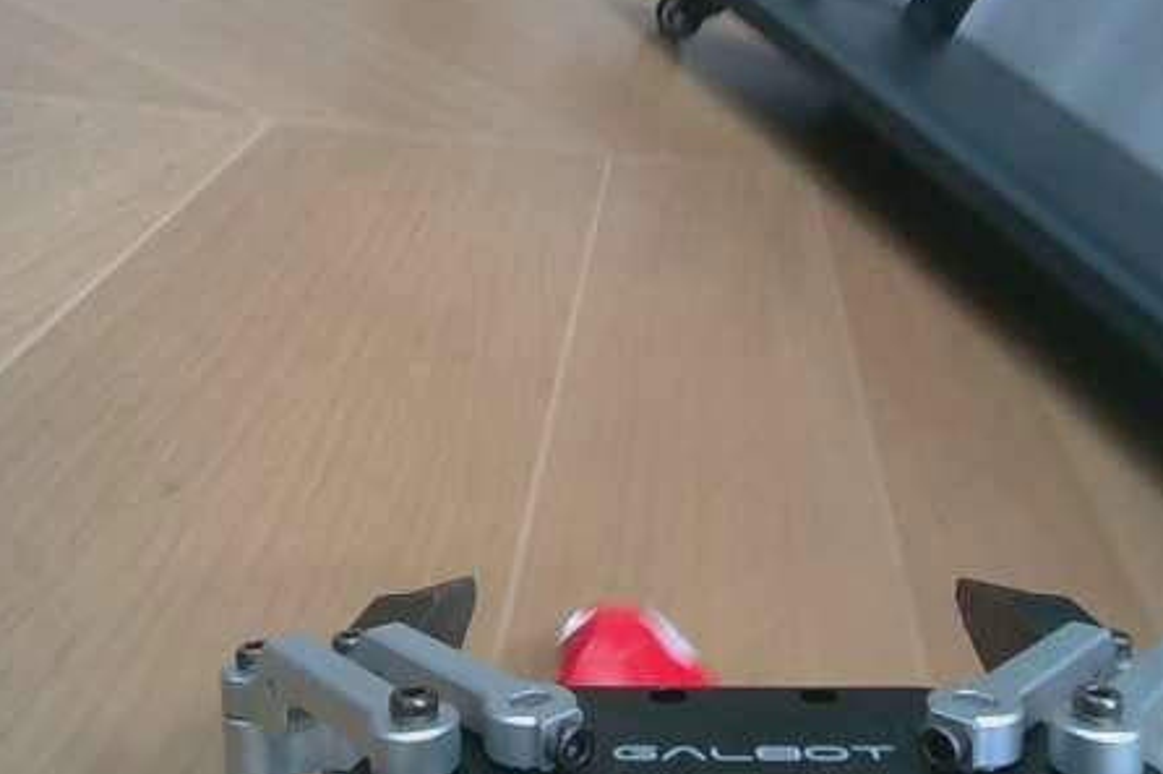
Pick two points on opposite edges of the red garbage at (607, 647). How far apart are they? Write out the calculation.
Actual size ≈ 3.2 cm
Endpoints: (556, 647), (694, 647)
Apparent size = 694 − 556 = 138 px
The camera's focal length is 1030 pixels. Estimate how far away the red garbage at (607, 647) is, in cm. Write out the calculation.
Depth = focal length × actual size / apparent size = 1030 × 3.2 / 138 = 23.9 cm
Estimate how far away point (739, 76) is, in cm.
83.8
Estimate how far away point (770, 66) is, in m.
0.929
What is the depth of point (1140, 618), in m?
0.441
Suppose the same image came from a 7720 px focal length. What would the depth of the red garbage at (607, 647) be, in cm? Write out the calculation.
Depth = focal length × actual size / apparent size = 7720 × 3.2 / 138 = 179.0 cm
